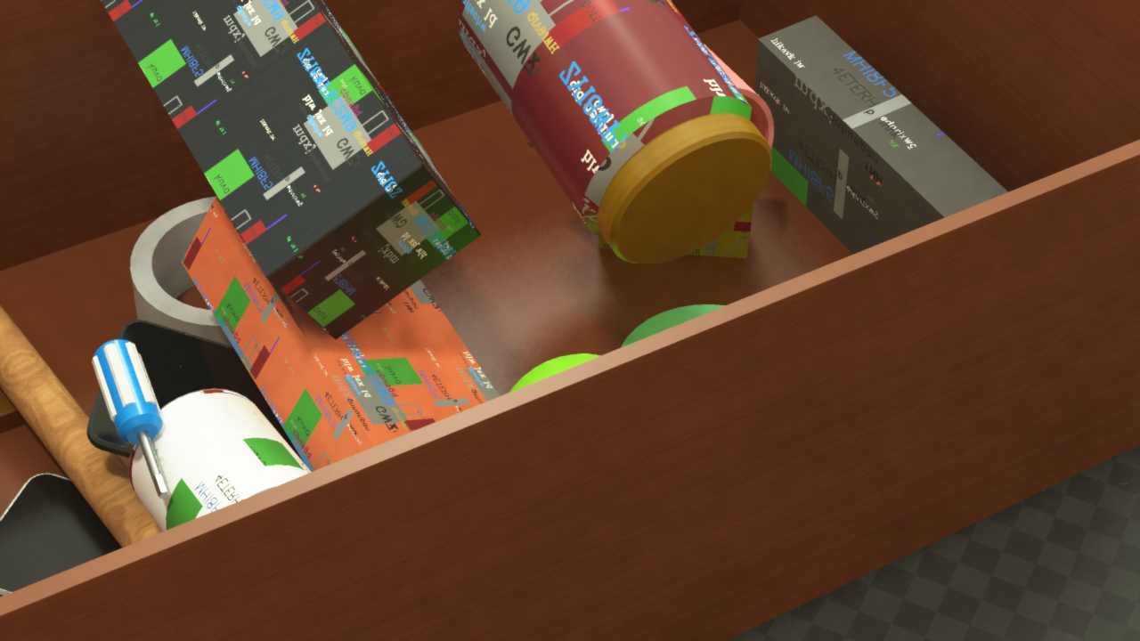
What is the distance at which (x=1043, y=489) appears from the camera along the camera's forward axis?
3.485 feet

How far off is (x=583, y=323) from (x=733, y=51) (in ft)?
0.84

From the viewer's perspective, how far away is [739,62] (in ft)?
4.25

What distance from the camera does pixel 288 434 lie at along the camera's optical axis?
3.142ft

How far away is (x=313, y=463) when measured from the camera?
3.099ft

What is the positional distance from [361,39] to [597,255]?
0.578ft

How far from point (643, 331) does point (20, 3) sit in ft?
1.15

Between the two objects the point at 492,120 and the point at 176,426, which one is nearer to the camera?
the point at 176,426

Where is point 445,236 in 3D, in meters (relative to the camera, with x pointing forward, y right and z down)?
(0.938, -0.055, -0.037)

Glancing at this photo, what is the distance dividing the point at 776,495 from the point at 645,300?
23.8 centimetres

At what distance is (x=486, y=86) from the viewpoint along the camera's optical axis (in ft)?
4.09

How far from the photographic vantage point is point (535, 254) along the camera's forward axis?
1.17 m

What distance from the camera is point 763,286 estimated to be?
3.793 feet

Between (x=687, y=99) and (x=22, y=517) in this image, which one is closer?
(x=687, y=99)

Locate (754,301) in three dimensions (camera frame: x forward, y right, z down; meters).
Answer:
(0.834, 0.072, -0.007)

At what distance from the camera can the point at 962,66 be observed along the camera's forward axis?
1.14 metres

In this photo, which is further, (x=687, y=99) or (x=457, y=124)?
(x=457, y=124)

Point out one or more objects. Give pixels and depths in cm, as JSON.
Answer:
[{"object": "jar", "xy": [624, 117], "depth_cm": 89.4}]
